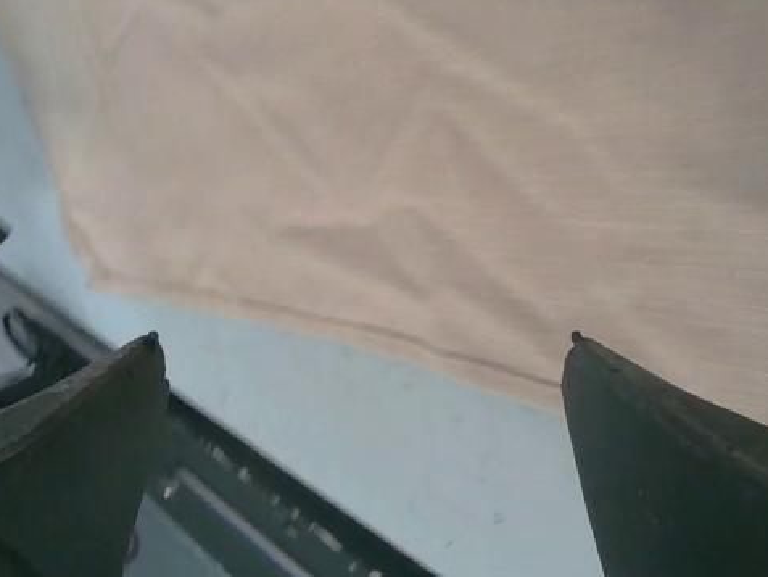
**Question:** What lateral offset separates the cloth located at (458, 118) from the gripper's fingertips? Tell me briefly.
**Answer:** Probably 2.9 cm to the right.

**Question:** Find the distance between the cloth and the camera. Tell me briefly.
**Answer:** Approximately 21.4 cm.

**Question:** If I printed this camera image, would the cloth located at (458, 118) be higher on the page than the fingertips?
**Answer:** Yes.

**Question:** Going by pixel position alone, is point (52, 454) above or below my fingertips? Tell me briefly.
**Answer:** In the picture, point (52, 454) is below the fingertips.

